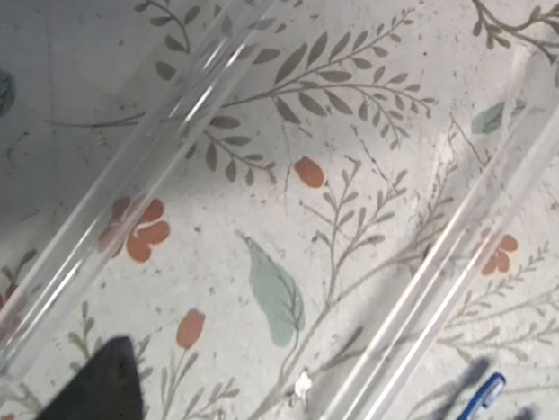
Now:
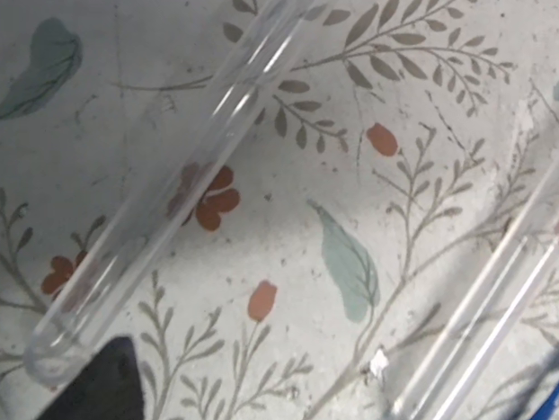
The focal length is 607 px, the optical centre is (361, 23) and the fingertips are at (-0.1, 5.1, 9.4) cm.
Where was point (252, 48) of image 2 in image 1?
[184, 85]
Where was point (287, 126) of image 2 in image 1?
[218, 160]
